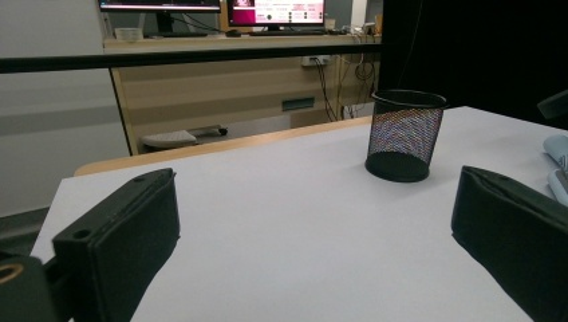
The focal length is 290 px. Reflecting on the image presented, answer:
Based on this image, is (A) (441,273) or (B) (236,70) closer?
(A) (441,273)

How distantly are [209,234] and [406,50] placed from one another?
1507 millimetres

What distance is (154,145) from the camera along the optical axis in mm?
1923

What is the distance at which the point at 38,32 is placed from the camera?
105.1 cm

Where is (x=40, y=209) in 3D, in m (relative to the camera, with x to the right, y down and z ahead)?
(-1.072, 0.220, 1.270)

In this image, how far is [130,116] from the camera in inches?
52.12

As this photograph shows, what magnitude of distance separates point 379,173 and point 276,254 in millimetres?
189

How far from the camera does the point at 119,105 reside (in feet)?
4.184

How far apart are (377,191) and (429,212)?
60 millimetres

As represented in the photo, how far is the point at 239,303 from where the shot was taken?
0.200m

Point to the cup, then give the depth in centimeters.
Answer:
(405, 134), 33.6 centimeters

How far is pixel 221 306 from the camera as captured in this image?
7.79 inches

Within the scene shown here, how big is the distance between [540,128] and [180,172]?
2.140 ft

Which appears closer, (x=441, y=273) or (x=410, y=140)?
(x=441, y=273)

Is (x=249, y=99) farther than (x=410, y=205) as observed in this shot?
Yes

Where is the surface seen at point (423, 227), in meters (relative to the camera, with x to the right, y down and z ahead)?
(0.135, 0.064, 0.277)

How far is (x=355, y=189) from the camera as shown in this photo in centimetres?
34.4

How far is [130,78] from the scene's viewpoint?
1.257 m
